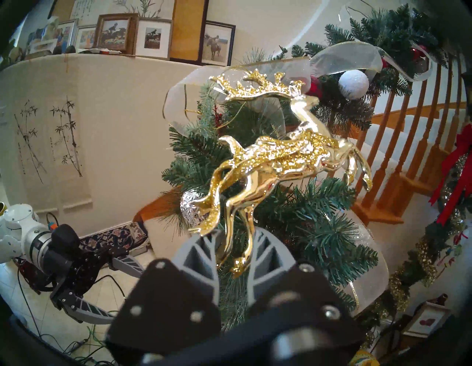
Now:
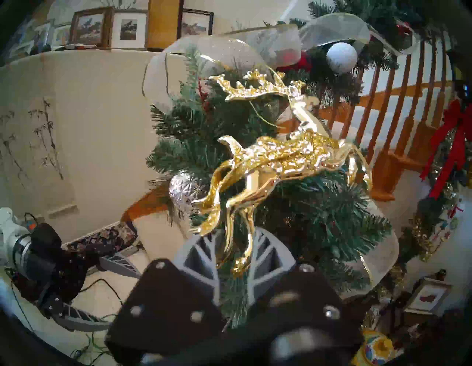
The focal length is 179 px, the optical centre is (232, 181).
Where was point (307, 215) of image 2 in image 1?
[302, 239]
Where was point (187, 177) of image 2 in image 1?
[197, 194]
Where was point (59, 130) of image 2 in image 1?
[81, 130]
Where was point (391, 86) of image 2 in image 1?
[405, 108]
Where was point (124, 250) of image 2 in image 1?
[134, 249]
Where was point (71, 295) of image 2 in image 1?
[83, 290]
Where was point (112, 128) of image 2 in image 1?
[133, 132]
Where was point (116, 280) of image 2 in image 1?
[123, 279]
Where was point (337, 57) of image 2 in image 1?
[349, 83]
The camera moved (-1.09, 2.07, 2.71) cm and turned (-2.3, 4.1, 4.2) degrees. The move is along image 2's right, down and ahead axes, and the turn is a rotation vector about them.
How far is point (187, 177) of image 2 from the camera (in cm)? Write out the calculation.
In image 1: (197, 194)
Lens distortion: small
Without the rotation = (197, 194) rotated by (2.3, -4.1, -4.2) degrees = (184, 190)
Shift in y = 190 − 177 = 13 px
Pixels from centre = 190 − 181 = 9 px
Depth = (focal length × move down − pixels from centre × move ahead) ÷ shift = (179 × 2.07 − 9 × 2.71) ÷ 13 = (370.53 − 24.39) ÷ 13 = 346.14 ÷ 13 = 26.6 cm
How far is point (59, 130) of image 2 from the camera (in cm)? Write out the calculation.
In image 1: (81, 130)
Lens distortion: too large to triangulate
Depth by eye ≈ 96.0 cm
